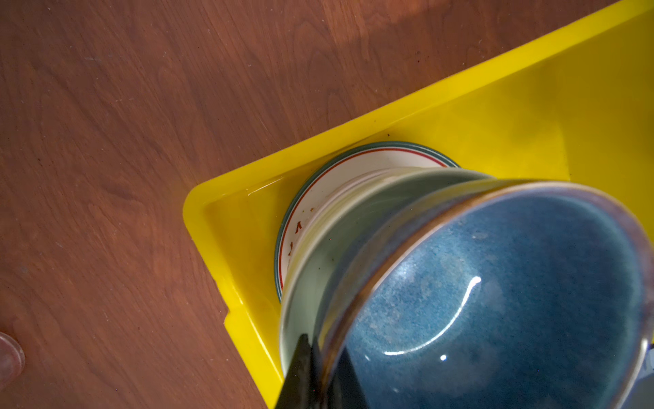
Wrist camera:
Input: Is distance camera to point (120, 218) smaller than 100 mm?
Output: No.
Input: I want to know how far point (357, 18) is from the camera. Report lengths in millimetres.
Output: 216
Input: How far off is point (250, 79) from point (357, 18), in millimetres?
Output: 114
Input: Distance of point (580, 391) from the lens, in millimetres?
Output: 102
